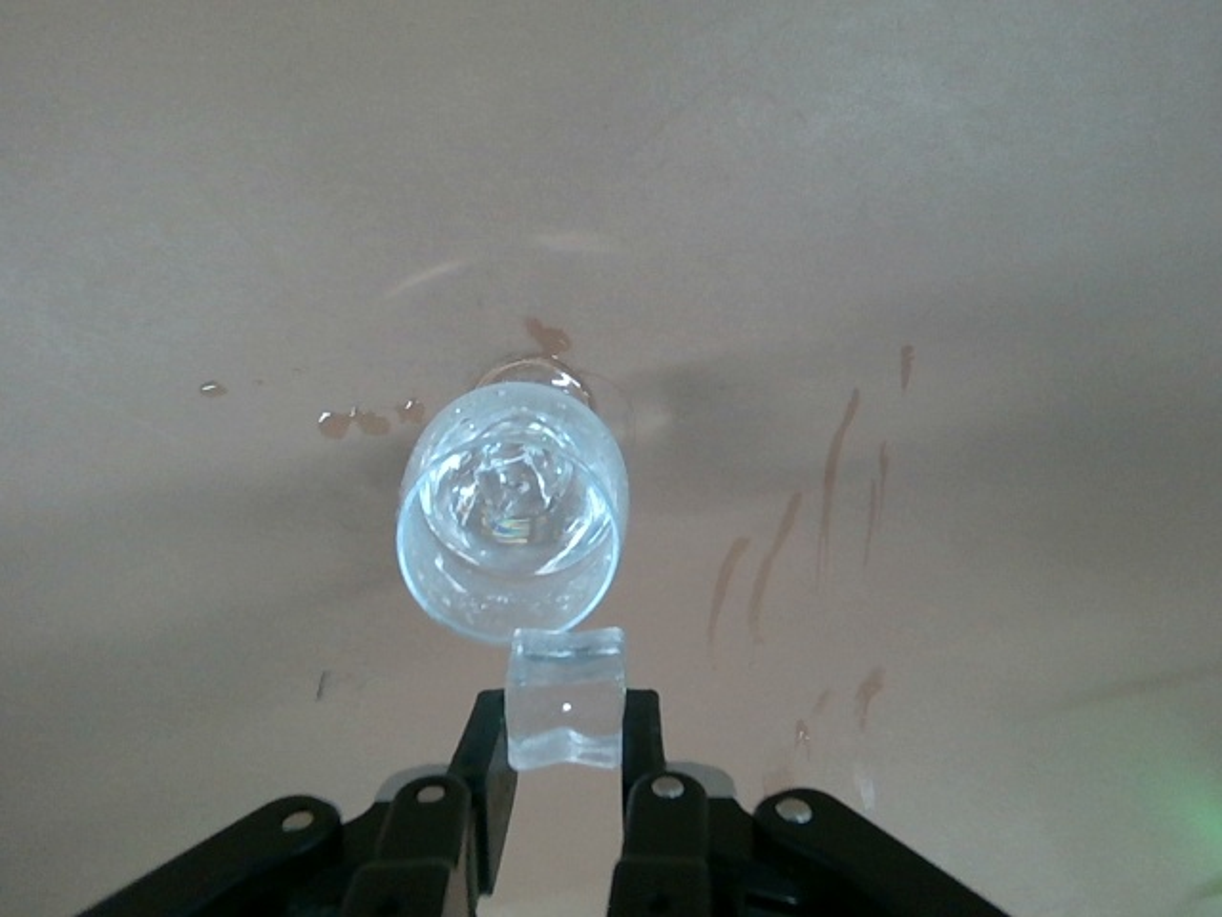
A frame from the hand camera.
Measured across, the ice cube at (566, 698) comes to 2.4cm.
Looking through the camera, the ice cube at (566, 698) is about 14.7cm away.
